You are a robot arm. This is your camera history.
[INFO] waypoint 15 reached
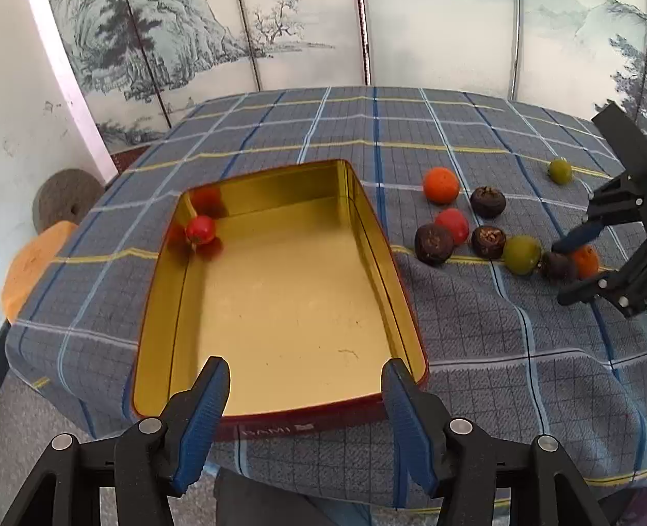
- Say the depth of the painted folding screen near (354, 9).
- 29.1 in
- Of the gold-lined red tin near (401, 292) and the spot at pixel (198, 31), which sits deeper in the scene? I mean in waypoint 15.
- The spot at pixel (198, 31)
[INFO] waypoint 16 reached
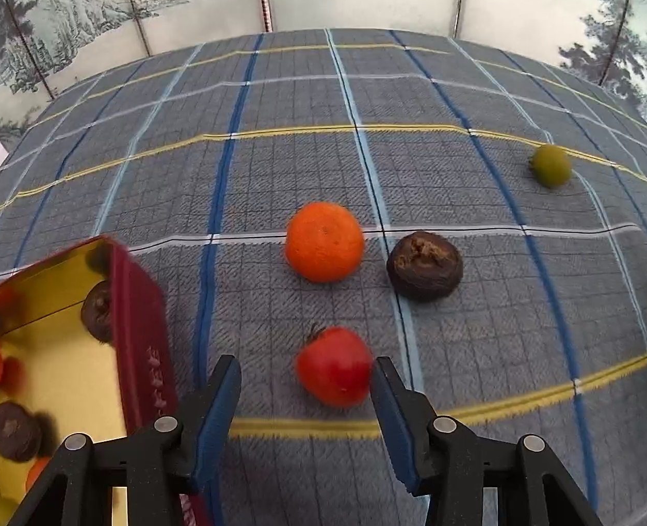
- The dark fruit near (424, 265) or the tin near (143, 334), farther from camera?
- The dark fruit
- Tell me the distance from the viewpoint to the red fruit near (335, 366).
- 4.7 in
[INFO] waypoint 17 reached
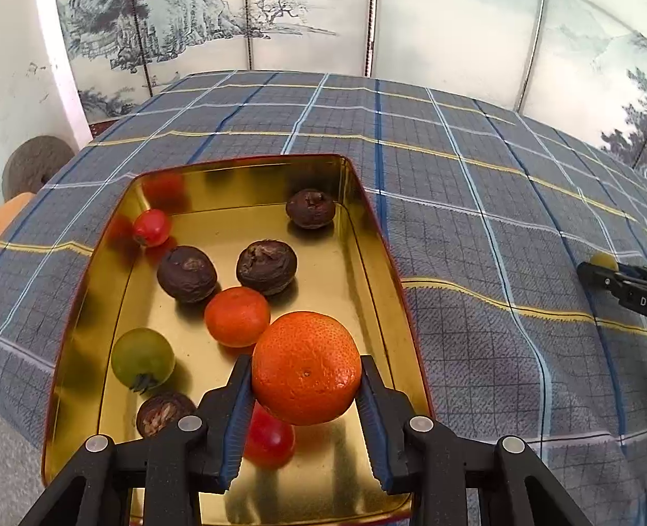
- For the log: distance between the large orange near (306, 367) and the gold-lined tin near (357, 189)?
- 6.0 in
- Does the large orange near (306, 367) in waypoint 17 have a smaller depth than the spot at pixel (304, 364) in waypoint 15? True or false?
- True
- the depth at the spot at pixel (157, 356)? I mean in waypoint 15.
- 7.8 in
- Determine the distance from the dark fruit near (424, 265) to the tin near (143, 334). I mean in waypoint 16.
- 5.3 in
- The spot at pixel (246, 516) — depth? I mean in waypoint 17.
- 4.6 in
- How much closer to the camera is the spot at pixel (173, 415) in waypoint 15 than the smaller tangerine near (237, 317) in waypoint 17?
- 3.5 in
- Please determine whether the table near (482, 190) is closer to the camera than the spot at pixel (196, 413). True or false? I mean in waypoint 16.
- False
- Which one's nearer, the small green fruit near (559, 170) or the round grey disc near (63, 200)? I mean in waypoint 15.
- The small green fruit
